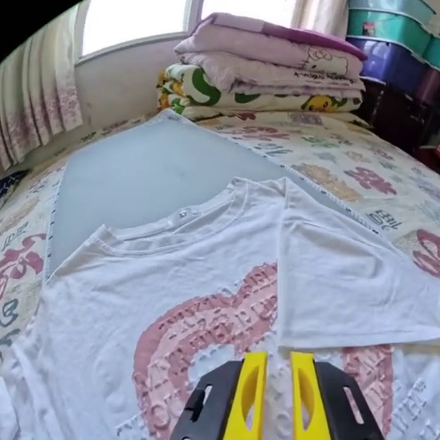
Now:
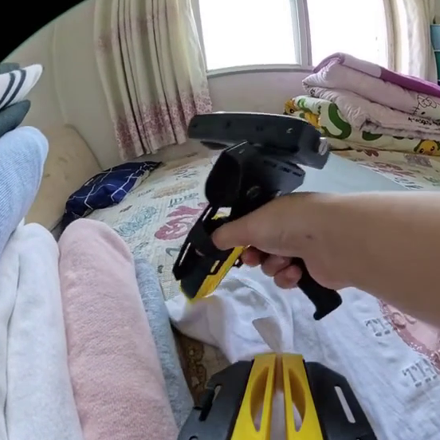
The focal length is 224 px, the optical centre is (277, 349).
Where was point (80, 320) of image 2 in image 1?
out of view
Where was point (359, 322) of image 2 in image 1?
[107, 433]
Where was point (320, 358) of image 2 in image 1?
out of view
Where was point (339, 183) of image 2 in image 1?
[168, 166]
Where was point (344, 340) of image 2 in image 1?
out of view
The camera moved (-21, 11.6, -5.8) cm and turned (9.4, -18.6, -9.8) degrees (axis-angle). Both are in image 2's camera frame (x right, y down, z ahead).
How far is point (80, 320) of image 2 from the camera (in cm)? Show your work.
Match in image 1: out of view, so can't triangulate
Depth ~ 11.2 cm
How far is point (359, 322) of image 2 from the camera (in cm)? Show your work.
Match in image 1: (107, 433)
Lens distortion: too large to triangulate
Depth ~ 25.3 cm
